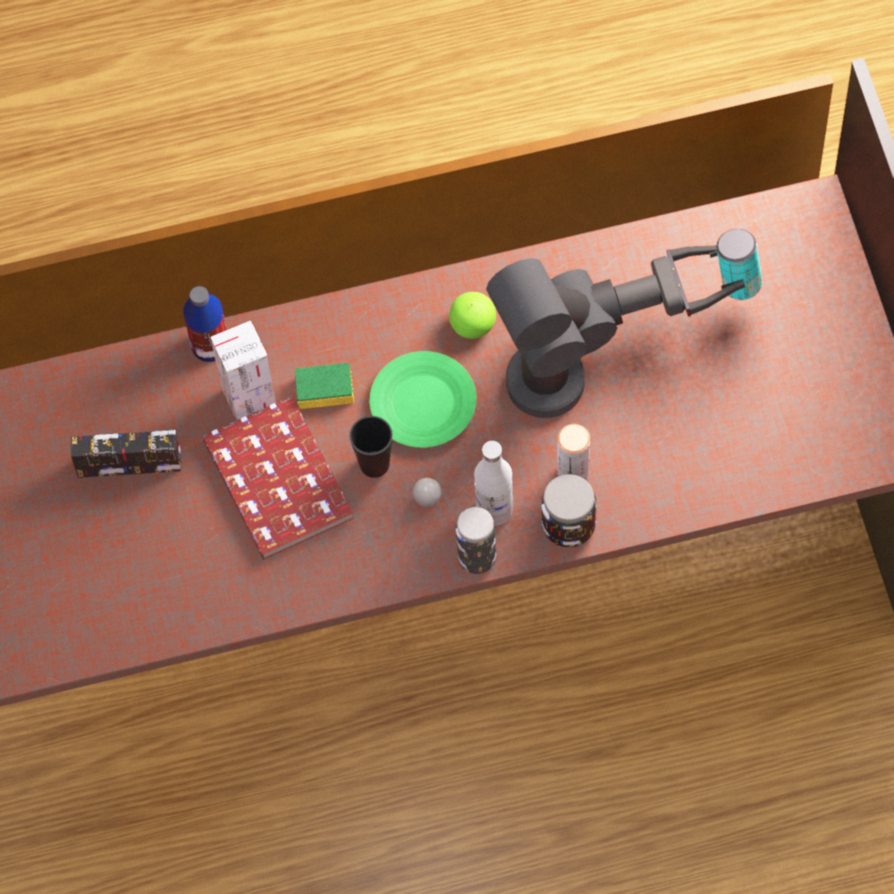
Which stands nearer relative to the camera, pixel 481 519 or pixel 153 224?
pixel 481 519

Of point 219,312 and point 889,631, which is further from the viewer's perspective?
point 889,631

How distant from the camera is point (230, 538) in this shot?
5.147m

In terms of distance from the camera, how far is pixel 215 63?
6.352 meters

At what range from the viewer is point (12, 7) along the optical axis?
6424 millimetres

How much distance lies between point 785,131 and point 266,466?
3.602 ft

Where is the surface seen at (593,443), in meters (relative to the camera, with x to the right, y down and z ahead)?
(0.243, -0.005, 5.199)

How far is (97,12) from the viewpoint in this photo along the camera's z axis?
6.412 meters

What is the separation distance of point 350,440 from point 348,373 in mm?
179

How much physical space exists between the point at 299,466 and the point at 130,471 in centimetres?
28.3

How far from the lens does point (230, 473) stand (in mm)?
5174

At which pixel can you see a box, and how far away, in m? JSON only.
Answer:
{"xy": [243, 370], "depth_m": 5.080}

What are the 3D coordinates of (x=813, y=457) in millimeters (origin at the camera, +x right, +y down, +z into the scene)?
(605, 17, 5175)

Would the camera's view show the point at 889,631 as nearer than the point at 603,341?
No

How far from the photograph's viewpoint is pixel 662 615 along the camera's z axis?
581.1cm

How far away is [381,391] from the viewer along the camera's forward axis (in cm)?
523.8

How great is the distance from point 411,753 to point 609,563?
522mm

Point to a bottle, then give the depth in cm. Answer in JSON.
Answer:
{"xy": [493, 484], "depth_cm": 500.5}

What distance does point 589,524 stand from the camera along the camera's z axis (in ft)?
16.623
